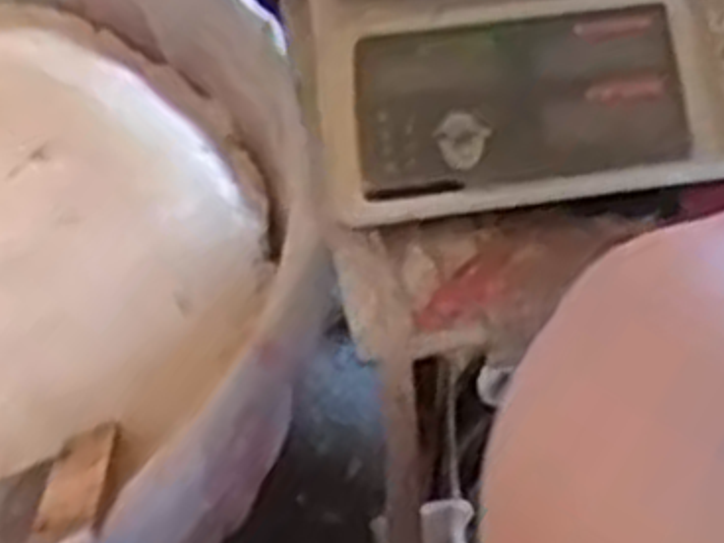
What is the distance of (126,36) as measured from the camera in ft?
3.883

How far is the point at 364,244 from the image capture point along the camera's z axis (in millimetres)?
718

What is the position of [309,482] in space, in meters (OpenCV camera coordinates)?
(-0.043, 0.178, 1.269)

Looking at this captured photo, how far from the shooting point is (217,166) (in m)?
1.068

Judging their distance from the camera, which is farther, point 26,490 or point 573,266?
point 26,490

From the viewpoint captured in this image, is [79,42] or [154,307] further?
[79,42]

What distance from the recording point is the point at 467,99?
0.713 metres

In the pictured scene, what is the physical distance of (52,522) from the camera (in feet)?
2.519

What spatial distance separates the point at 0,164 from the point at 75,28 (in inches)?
6.09

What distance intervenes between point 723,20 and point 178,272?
44.3 cm

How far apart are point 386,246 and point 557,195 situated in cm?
8.8

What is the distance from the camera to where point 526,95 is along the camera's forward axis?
71.4 centimetres

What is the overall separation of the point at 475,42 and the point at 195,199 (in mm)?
380

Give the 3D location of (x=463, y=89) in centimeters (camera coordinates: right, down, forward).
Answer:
(5.0, -9.0, 71.3)

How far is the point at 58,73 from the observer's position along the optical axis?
3.762ft

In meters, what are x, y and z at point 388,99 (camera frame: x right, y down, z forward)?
(0.013, -0.085, 0.714)

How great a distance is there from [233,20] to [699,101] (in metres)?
0.485

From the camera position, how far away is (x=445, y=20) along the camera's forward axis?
0.723m

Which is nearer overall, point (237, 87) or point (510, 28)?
point (510, 28)

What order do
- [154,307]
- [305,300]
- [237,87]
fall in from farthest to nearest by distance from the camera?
1. [237,87]
2. [154,307]
3. [305,300]

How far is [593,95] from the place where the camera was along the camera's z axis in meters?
0.711

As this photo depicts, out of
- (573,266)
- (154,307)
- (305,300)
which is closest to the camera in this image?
(573,266)
